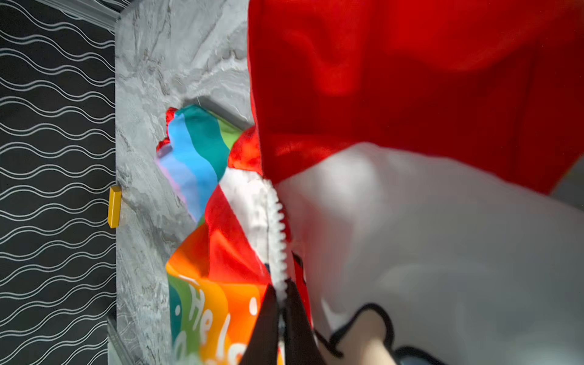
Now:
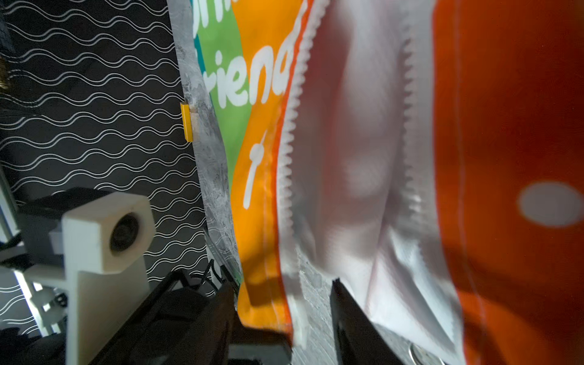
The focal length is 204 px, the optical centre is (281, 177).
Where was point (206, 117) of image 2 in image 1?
[148, 228]
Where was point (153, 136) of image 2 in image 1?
[60, 214]
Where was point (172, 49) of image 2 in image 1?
[109, 120]
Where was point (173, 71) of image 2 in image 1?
[105, 142]
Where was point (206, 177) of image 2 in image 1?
[131, 275]
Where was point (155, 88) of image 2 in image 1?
[76, 160]
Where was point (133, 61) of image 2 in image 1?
[51, 130]
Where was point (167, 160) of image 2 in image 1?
[73, 242]
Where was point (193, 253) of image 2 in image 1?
[88, 352]
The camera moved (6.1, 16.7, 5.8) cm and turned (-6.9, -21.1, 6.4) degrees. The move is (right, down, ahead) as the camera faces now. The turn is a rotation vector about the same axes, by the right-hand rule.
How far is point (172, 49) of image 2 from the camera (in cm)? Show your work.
In image 1: (109, 120)
Lens distortion: small, but non-square pixels can throw off triangulation
Depth by eye ~ 56.5 cm
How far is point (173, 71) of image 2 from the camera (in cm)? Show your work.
In image 1: (105, 142)
Lens distortion: small, but non-square pixels can throw off triangulation
Depth by eye ~ 57.3 cm
